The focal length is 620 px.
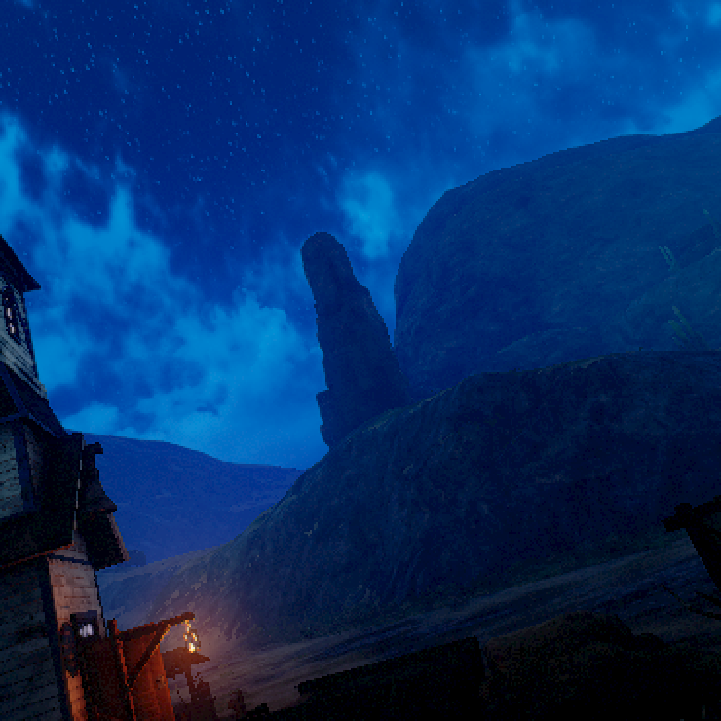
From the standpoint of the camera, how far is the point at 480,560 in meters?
35.5

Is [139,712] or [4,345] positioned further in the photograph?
[4,345]

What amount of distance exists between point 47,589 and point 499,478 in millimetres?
30424

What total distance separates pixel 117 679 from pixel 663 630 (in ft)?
35.6

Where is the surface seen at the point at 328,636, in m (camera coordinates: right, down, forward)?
(-2.03, 14.82, 34.55)

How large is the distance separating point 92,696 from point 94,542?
4363 mm

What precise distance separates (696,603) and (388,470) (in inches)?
1441

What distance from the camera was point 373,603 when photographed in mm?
40213

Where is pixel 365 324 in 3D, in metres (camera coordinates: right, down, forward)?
(0.01, -4.50, 76.97)

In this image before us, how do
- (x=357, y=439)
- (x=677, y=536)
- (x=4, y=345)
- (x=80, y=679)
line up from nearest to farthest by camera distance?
(x=80, y=679) → (x=4, y=345) → (x=677, y=536) → (x=357, y=439)

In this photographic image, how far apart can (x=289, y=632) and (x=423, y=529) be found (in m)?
12.3

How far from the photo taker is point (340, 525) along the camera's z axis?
51125 millimetres

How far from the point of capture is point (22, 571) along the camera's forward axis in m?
11.7

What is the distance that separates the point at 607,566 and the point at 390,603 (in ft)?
47.6

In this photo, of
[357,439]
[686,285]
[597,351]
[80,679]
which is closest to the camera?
[80,679]

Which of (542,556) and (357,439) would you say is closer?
(542,556)

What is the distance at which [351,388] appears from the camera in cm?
7402

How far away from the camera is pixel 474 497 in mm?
39014

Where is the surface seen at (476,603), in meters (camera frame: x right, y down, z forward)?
(4.57, 10.14, 27.93)

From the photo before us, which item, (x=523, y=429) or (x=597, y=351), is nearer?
(x=523, y=429)

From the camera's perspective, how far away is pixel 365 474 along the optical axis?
177 feet

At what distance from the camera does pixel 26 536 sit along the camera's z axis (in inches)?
454

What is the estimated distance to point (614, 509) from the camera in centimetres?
3359
